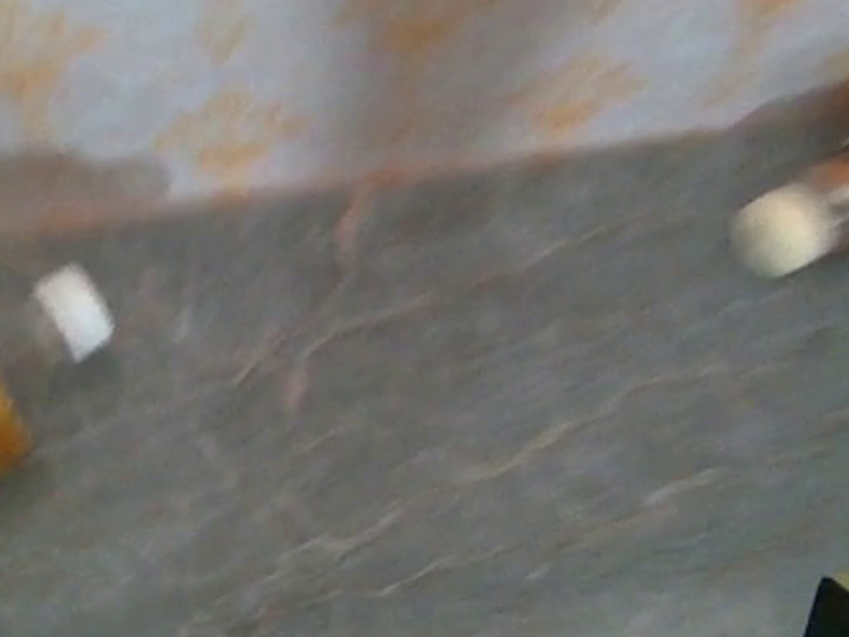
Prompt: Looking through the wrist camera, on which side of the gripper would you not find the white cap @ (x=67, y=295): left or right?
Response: right

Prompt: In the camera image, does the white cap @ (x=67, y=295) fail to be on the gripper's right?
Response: yes

